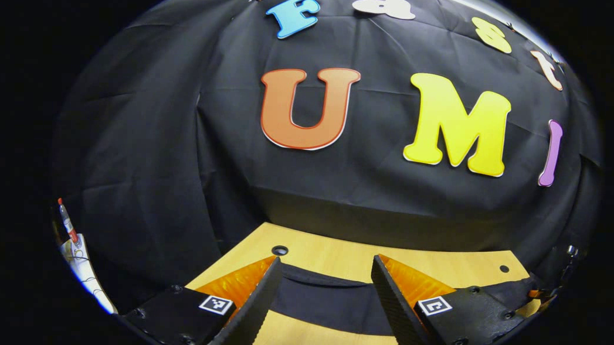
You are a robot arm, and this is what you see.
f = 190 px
* **further back: the jeans at [328, 301] or the table at [333, 257]:** the table
* **distance from camera to the spot at pixel [318, 289]:** 38.9 centimeters
* **more distant: the spot at pixel [302, 237] or the spot at pixel [309, 117]:** the spot at pixel [302, 237]
* **depth at the spot at pixel [461, 252]:** 44.9 centimeters
* **farthest of the spot at pixel [465, 156] and the spot at pixel [258, 80]:** the spot at pixel [258, 80]
* **camera depth of the spot at pixel [313, 79]:** 51.3 centimeters
* **the jeans at [328, 301] / the table at [333, 257] distance:** 18.9 centimeters
